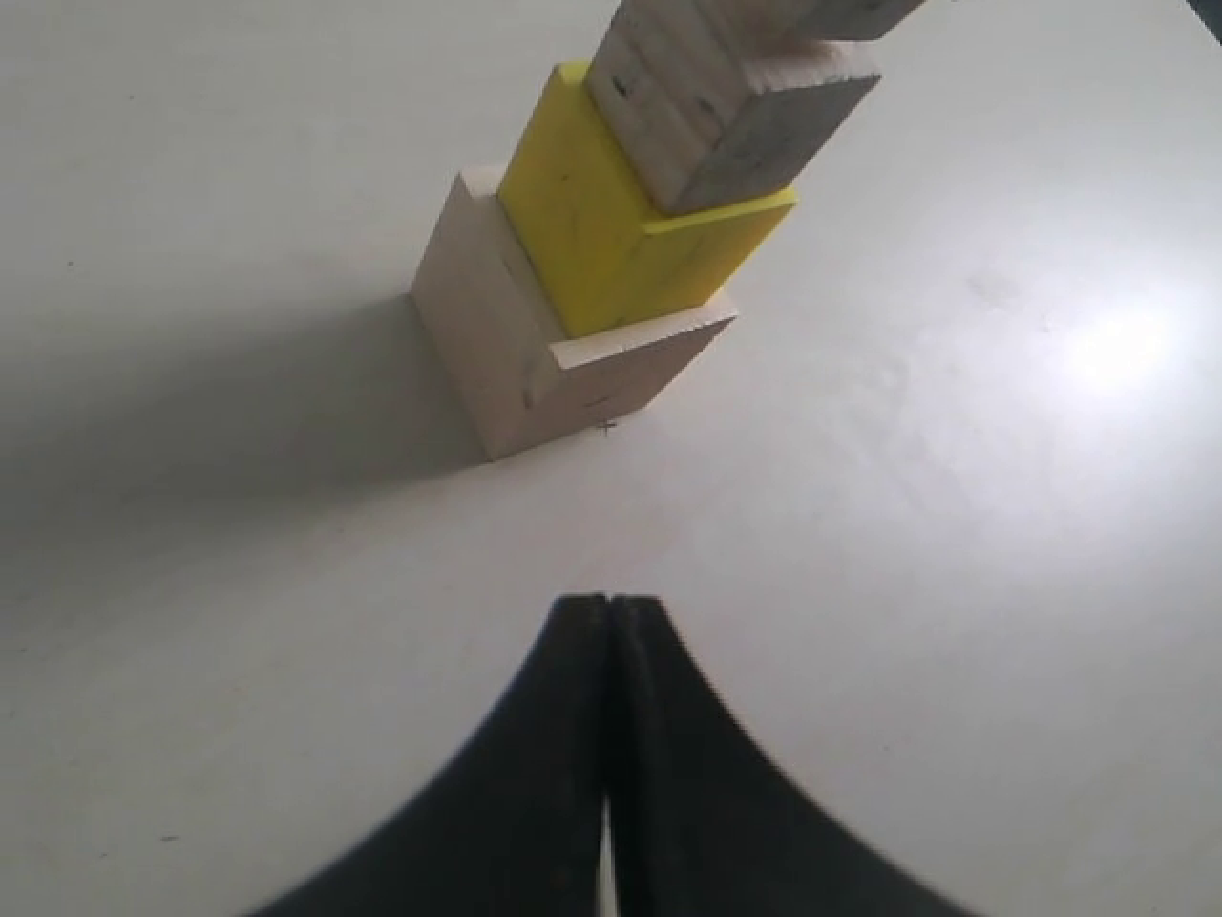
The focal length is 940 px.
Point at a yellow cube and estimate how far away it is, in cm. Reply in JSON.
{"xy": [617, 262], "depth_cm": 27.6}
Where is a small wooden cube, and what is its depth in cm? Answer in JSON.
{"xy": [537, 386], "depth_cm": 31.8}
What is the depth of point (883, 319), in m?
0.489
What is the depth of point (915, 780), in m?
0.384
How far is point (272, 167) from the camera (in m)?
0.384
